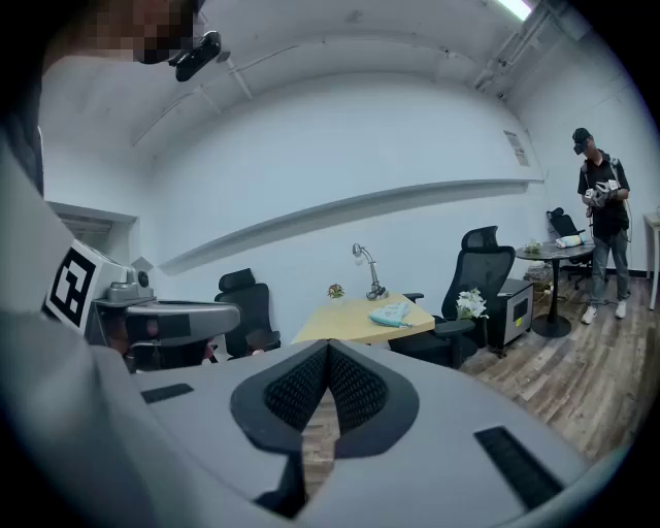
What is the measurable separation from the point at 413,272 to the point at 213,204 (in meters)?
1.956

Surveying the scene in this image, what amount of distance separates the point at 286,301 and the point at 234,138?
1723 millimetres

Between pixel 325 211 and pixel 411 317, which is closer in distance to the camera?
pixel 411 317

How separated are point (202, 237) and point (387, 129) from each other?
2031mm

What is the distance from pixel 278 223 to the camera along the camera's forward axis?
1336 millimetres

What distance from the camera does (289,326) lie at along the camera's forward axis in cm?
137.3

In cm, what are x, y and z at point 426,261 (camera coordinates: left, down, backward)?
(-88.8, -1.4, -129.6)

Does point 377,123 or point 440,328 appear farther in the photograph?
point 377,123

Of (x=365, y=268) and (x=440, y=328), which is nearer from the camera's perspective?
(x=440, y=328)

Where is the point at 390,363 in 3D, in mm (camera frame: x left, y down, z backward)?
(-33, 54, -72)

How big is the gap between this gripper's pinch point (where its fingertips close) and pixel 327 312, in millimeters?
906

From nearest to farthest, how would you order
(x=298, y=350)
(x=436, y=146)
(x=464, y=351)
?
(x=298, y=350) → (x=464, y=351) → (x=436, y=146)

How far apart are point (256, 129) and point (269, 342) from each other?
1.932 meters

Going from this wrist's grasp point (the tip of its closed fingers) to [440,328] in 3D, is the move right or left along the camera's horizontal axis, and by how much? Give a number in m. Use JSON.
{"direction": "right", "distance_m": 0.522}

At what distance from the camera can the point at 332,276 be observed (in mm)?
1341

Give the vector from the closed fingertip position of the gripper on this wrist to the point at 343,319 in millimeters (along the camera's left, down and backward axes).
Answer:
(-82, 246, -691)

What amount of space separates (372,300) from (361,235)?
0.585 metres

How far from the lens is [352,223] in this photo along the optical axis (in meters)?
1.324

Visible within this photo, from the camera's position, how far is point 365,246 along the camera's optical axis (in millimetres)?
1323

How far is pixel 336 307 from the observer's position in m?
1.037

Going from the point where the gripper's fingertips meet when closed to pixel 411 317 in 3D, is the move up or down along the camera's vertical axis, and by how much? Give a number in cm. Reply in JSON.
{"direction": "down", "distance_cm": 18.2}

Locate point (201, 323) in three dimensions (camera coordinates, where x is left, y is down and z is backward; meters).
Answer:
(0.105, 0.049, -0.101)

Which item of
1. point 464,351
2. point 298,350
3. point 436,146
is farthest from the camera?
point 436,146

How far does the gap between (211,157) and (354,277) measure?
6.223 feet

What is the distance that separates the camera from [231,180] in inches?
47.46

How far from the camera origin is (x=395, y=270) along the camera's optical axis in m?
1.313

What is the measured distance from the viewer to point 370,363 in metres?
0.074
